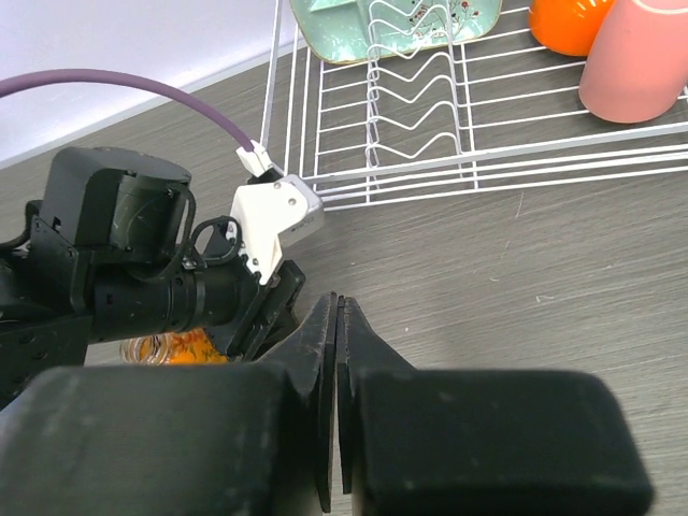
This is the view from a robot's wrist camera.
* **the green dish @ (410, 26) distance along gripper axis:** 417 millimetres.
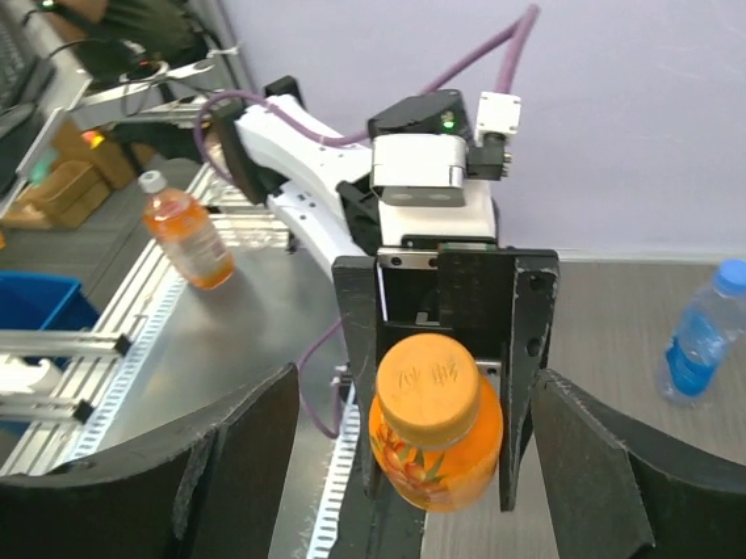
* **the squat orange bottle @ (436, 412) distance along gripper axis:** 8 millimetres.
